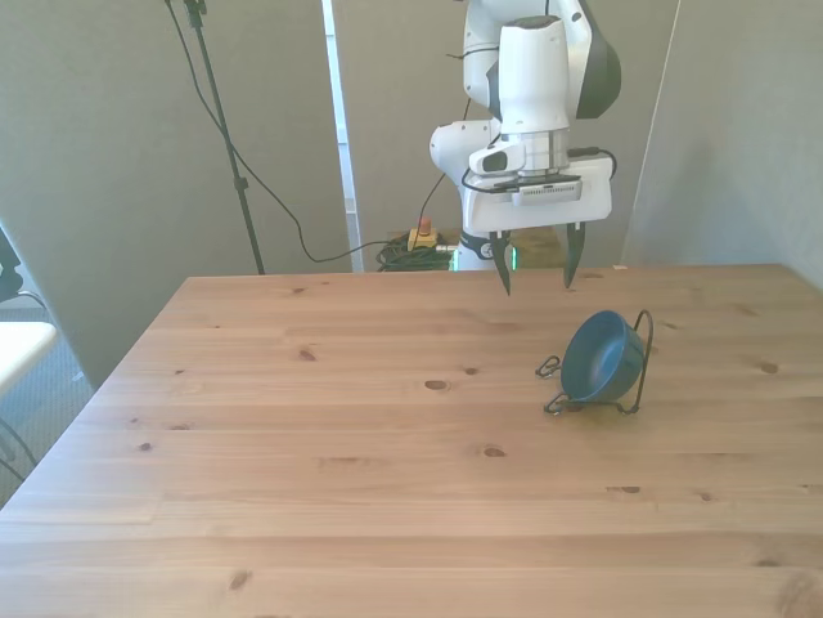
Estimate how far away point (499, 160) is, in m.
0.64
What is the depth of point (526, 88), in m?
0.60
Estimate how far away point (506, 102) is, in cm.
62.8
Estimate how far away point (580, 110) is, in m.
0.69
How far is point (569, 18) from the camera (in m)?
0.73
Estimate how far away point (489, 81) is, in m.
0.67
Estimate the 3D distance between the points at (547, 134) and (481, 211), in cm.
12.5
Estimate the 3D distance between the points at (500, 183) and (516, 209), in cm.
4.4
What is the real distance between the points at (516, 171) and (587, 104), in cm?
15.2
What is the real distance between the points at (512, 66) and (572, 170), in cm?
15.2
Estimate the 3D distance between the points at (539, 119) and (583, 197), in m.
0.12
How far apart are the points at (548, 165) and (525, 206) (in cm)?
6.4
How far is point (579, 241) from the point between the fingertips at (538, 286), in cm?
8.6
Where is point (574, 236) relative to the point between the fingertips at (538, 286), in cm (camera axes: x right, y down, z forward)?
4.0, -6.8, -4.0
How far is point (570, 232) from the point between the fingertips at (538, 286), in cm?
9.0
